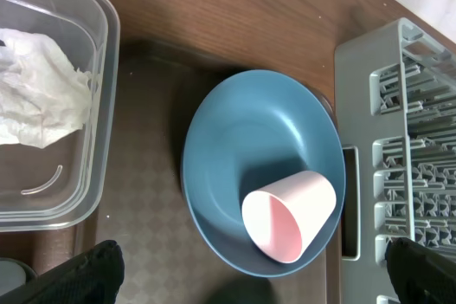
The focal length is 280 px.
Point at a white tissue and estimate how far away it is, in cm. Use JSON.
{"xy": [32, 93], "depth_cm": 16.2}
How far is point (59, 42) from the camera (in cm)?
17.5
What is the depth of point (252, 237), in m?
0.295
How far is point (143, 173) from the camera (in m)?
0.250
